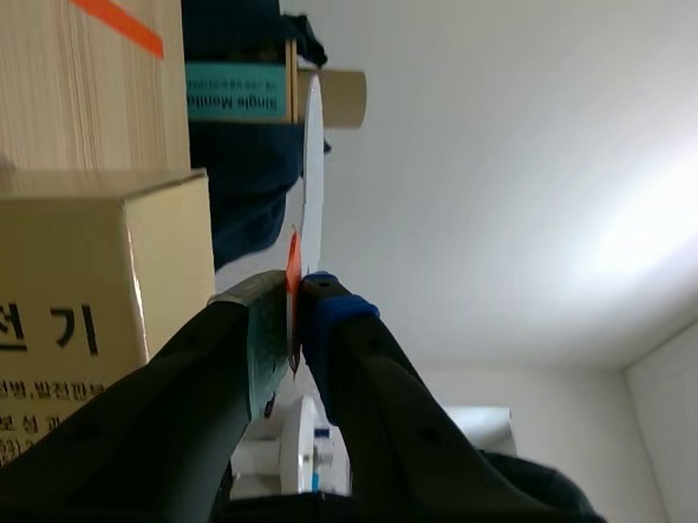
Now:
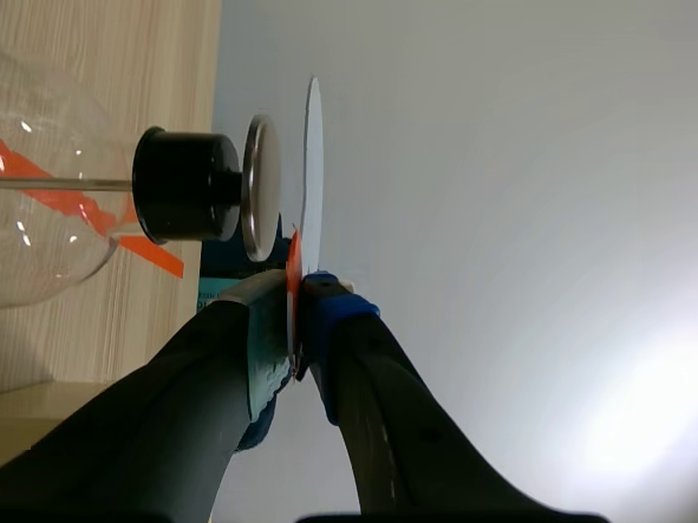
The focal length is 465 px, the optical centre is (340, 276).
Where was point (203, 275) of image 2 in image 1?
[190, 59]
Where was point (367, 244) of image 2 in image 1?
[382, 27]
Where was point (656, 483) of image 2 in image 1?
[655, 283]
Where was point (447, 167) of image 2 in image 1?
out of view
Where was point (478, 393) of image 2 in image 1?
[494, 198]
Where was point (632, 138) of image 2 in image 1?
out of view
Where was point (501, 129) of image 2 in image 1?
out of view
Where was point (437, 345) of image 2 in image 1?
[455, 147]
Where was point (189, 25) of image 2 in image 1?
out of view
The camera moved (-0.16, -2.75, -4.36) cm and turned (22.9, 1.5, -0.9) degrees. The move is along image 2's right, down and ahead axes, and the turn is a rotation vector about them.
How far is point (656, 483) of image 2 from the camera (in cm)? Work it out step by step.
In image 1: (655, 283)
Lens distortion: small
Without the rotation = (655, 283) rotated by (-22.9, -1.5, 0.9) degrees = (664, 484)
Shift in x = 664 − 656 = 8 px, too small to triangulate
Depth by eye ≈ 170.4 cm
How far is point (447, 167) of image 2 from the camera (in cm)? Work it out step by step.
In image 1: out of view, so can't triangulate
Depth by eye ≈ 106.1 cm
